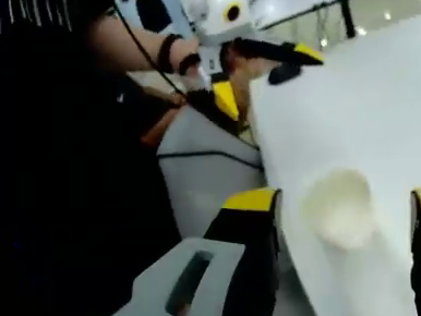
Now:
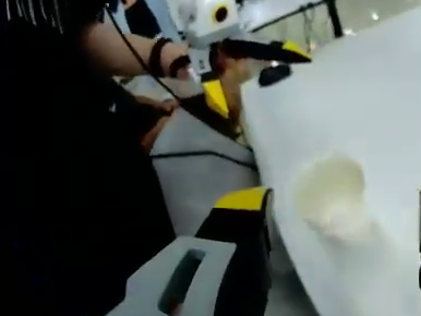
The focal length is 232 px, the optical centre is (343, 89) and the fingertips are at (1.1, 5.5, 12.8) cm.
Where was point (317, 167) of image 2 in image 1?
[324, 179]
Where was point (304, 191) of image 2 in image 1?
[309, 200]
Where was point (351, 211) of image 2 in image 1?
[355, 221]
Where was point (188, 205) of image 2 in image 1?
[193, 206]
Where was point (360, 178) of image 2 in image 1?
[365, 189]
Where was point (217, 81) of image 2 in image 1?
[227, 82]
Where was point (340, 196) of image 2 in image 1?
[345, 206]
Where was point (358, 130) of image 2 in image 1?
[365, 136]
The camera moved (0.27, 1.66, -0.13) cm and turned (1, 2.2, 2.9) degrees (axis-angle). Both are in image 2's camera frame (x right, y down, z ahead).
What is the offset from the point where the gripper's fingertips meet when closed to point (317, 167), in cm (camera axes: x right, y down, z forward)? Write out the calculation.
Same point in image 1: (324, 179)
Lens distortion: too large to triangulate
Depth by eye ≈ 22.2 cm
Right of the camera ≈ -2.6 cm
Down from the camera ≈ 7.7 cm
From the fingertips = (right, down, depth) - fingertips = (-2.6, 7.7, 22.2) - (1.1, 5.5, 12.8) = (-3.7, 2.2, 9.4) cm
Between the fingers? no
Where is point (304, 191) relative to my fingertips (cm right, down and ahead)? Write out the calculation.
Same point in image 1: (309, 200)
Lens distortion: too large to triangulate
Depth by eye ≈ 19.8 cm
Right of the camera ≈ -3.6 cm
Down from the camera ≈ 9.4 cm
From the fingertips = (right, down, depth) - fingertips = (-3.6, 9.4, 19.8) - (1.1, 5.5, 12.8) = (-4.7, 3.9, 7.0) cm
Between the fingers? no
